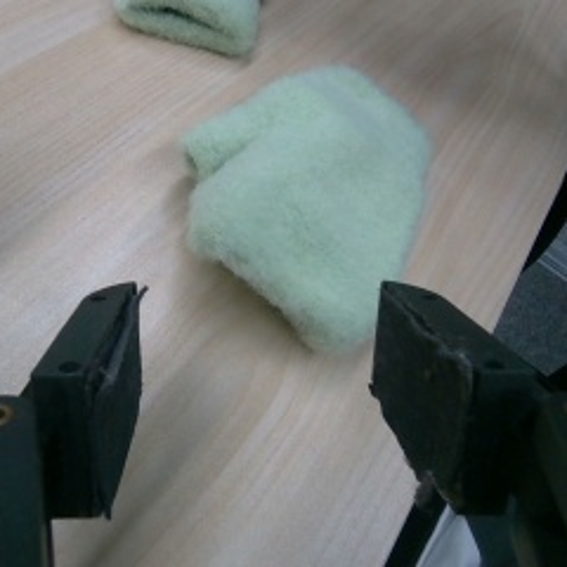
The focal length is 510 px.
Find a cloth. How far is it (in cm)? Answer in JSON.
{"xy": [308, 161], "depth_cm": 15.4}
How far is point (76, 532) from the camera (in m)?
0.12
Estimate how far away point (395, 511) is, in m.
0.14
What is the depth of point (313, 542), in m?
0.13
